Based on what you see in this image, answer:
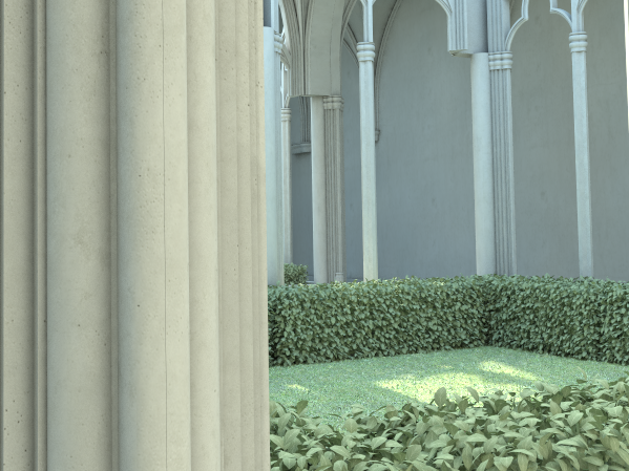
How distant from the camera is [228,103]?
6.18 feet

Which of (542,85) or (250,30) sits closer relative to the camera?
(250,30)

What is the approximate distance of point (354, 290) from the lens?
10.9 meters

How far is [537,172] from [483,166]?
18.8 ft

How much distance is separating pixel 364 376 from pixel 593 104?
9.73 m

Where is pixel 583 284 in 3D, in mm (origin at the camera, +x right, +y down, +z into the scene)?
(3061, 555, 10754)

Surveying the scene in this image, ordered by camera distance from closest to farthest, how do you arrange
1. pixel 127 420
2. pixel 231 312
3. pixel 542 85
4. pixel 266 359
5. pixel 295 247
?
pixel 127 420 → pixel 231 312 → pixel 266 359 → pixel 542 85 → pixel 295 247

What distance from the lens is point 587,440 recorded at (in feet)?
11.3

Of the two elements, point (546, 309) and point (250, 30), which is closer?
point (250, 30)

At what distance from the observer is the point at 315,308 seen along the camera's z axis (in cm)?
1073

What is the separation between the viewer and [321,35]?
17.0 meters

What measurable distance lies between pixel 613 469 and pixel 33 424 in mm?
1994

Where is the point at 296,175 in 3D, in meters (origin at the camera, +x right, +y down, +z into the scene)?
(-0.52, -1.74, 27.00)

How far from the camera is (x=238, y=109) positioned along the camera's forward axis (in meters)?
1.93

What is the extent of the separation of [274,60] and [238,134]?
32.1 feet

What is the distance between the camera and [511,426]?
3080 millimetres

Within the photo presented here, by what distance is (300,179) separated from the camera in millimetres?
26793

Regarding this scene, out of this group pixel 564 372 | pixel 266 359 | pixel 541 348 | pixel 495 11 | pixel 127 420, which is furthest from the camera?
pixel 495 11

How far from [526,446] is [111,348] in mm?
1670

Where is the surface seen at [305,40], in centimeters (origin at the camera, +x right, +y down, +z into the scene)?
(-17, -360, 1698)

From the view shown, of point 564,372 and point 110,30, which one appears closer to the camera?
point 110,30

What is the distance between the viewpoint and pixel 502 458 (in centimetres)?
283

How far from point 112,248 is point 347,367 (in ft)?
28.8
